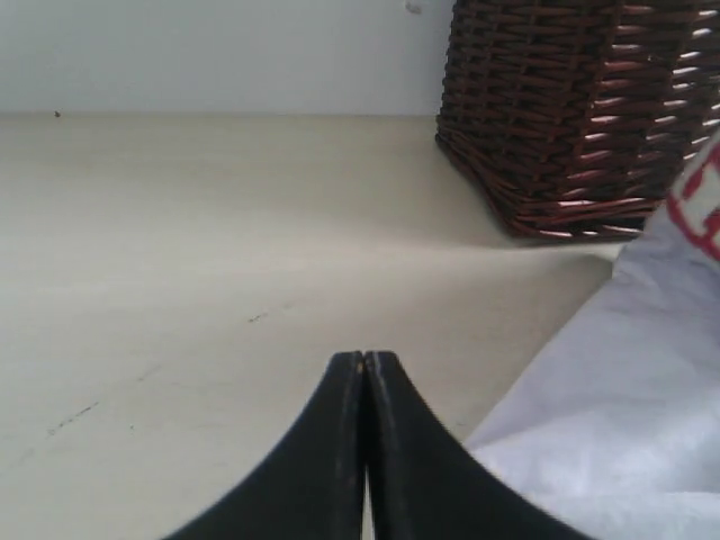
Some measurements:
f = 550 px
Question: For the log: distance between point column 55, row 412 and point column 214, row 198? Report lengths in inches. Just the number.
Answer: 9.1

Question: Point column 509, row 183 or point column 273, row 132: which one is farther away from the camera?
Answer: point column 273, row 132

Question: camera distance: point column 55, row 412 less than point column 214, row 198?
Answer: Yep

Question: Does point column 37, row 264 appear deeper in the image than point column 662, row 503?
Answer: Yep

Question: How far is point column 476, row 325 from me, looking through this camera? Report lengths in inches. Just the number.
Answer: 14.7

